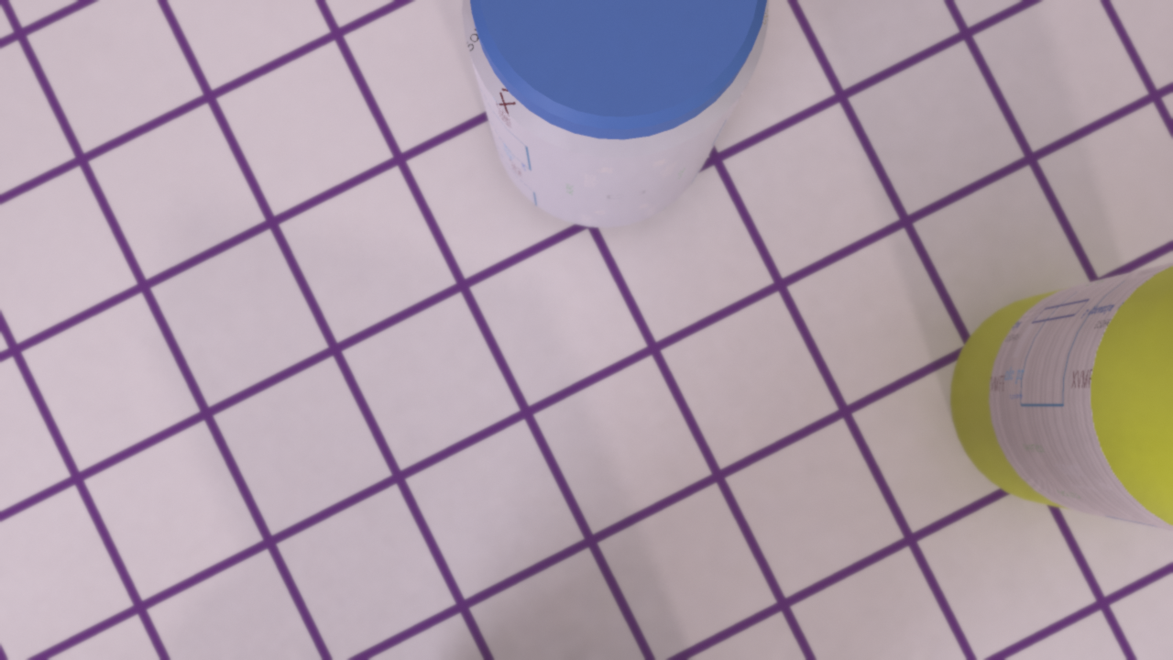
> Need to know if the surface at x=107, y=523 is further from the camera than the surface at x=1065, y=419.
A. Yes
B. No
A. Yes
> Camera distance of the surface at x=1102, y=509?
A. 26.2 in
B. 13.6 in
B. 13.6 in
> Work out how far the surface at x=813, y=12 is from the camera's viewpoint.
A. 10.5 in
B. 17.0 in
B. 17.0 in
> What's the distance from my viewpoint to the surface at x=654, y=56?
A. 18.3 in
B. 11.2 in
B. 11.2 in
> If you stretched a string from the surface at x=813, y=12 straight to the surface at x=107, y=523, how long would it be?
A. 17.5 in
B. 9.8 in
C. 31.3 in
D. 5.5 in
B. 9.8 in
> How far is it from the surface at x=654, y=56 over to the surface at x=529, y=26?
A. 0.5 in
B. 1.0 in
B. 1.0 in
